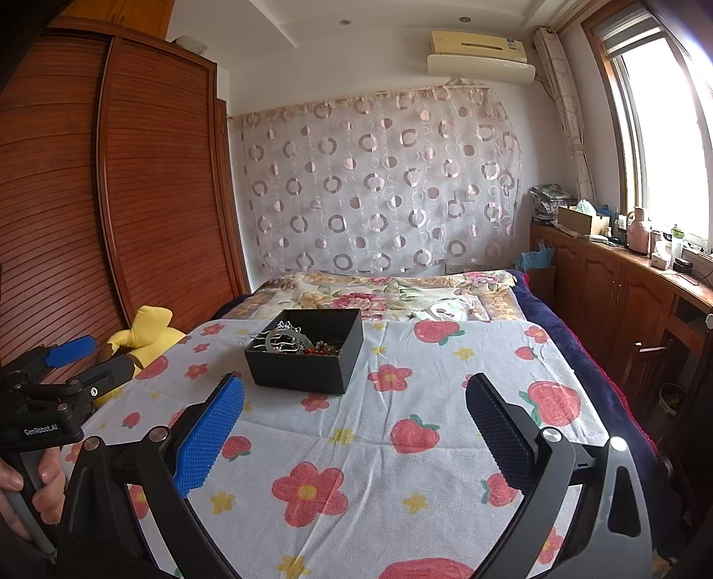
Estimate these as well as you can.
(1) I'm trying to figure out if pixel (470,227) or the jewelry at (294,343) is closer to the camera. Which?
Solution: the jewelry at (294,343)
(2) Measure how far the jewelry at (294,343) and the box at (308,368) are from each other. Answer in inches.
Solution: 3.7 inches
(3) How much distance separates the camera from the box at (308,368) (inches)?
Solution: 12.1 inches
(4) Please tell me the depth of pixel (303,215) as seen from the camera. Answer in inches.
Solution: 84.9 inches
